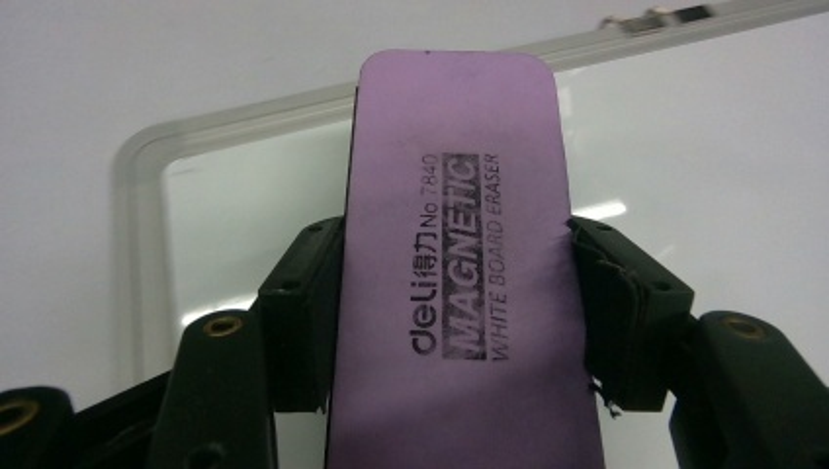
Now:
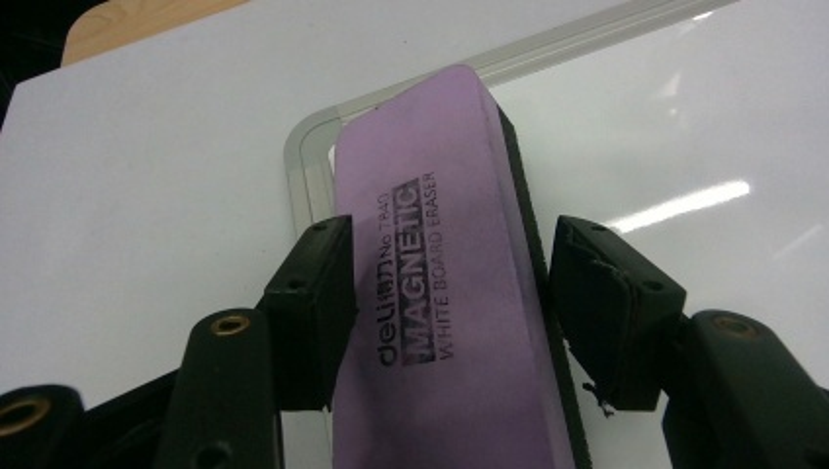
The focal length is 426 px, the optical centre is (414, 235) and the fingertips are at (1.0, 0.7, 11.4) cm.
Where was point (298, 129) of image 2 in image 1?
[132, 142]
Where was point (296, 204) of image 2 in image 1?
[118, 226]
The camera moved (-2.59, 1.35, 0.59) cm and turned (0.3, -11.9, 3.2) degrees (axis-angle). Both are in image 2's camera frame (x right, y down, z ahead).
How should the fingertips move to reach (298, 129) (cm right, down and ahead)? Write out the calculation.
Same point in image 1: (132, 142)
Lens distortion: small
Without the rotation = (132, 142) rotated by (-0.3, 11.9, -3.2) degrees = (241, 166)
Shift in x = 241 - 298 = -57 px
Pixels from centre = 241 - 414 = -173 px
Depth = (focal length * move right - pixels from centre * move ahead) / shift = (426 * (-2.59) - (-173) * 0.59) / (-57) = (-1103.34 - (-102.07)) / (-57) = -1001.27 / (-57) = 17.6 cm
Right of the camera = (x - centre x) * depth / focal length = (298 - 414) * 17.6 / 426 = -4.8 cm
Down from the camera = (y - centre y) * depth / focal length = (129 - 235) * 17.6 / 426 = -4.4 cm
Offset = (right, down, depth) - fingertips = (-4.8, -4.4, 17.6) - (1.0, 0.7, 11.4) = (-5.8, -5.1, 6.2) cm
Is that point where the fingertips would close? no
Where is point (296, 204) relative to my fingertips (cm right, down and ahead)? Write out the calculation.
Same point in image 1: (118, 226)
Lens distortion: small
Without the rotation = (118, 226) rotated by (-0.3, 11.9, -3.2) degrees = (234, 242)
Shift in x = 234 - 296 = -62 px
Pixels from centre = 234 - 414 = -180 px
Depth = (focal length * move right - pixels from centre * move ahead) / shift = (426 * (-2.59) - (-180) * 0.59) / (-62) = (-1103.34 - (-106.2)) / (-62) = -997.14 / (-62) = 16.1 cm
Right of the camera = (x - centre x) * depth / focal length = (296 - 414) * 16.1 / 426 = -4.5 cm
Down from the camera = (y - centre y) * depth / focal length = (204 - 235) * 16.1 / 426 = -1.2 cm
Offset = (right, down, depth) - fingertips = (-4.5, -1.2, 16.1) - (1.0, 0.7, 11.4) = (-5.5, -1.9, 4.7) cm
Is that point where the fingertips would close? no
